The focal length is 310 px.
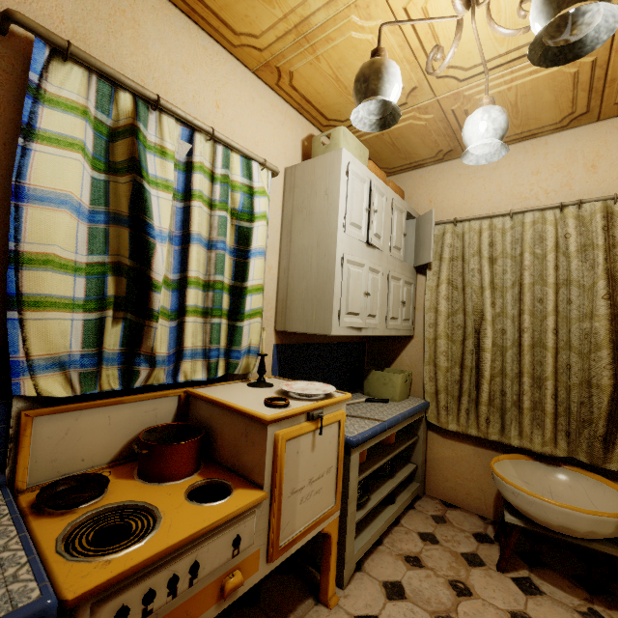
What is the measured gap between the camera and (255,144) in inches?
75.8

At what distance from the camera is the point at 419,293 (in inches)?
111

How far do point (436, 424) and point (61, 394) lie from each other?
8.26 ft

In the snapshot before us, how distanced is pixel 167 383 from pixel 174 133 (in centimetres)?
121

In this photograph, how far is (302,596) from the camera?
161 cm

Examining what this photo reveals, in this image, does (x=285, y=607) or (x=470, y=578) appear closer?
(x=285, y=607)

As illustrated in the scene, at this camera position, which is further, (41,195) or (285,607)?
(285,607)

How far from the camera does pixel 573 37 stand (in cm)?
94

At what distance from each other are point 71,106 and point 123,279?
654 millimetres

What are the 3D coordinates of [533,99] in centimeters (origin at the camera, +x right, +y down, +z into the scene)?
(143, -134, 197)

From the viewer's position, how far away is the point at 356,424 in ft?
6.24

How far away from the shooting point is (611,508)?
1.78 m

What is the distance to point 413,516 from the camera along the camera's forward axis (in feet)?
7.70

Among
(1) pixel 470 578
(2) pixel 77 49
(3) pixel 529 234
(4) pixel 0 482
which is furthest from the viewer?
(3) pixel 529 234

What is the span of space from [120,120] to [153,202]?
0.34 metres

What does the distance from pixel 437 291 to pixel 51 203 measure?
2530 millimetres

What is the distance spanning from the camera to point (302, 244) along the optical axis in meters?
1.99

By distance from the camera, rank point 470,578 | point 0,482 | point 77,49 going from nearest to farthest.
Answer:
point 0,482
point 77,49
point 470,578

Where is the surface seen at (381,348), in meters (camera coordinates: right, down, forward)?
(0.71, 0.38, 3.02)

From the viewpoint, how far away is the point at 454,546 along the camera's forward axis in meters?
2.05

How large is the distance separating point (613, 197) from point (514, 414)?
1.56 m

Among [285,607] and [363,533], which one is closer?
[285,607]

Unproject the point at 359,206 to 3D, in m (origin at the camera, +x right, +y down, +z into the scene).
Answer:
(0.32, -0.66, 1.98)
